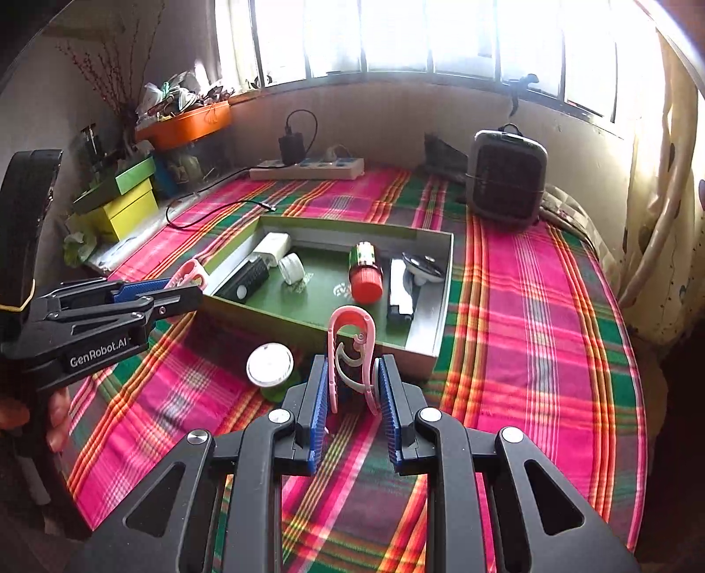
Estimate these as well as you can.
Given the bed @ 551,318 and the spot at 306,426, return the one farther from the camera.
(A) the bed @ 551,318 (B) the spot at 306,426
A
Estimate depth: the spot at 539,328.
(A) 51.4 cm (B) 32.9 cm (C) 21.0 cm
C
Along the viewing direction, how far away is the spot at 574,204?
(A) 20.6 cm (B) 35.4 cm (C) 12.0 cm
B
How far into the scene is the spot at 256,451, counting from the camera?
(A) 3.6 cm (B) 6.1 cm
B
Verify: the spot at 543,392 has smaller depth from the camera than the spot at 177,178.
(A) Yes (B) No
A
Find the distance between the spot at 543,392 and the bed @ 551,318.
(A) 8.9 cm (B) 16.1 cm
A
What depth would a depth sensor at the camera report for the spot at 534,374?
(A) 17.8 cm (B) 37.8 cm
A
How far off is the spot at 574,204 from the spot at 177,178?
(A) 42.5 cm (B) 92.0 cm
B
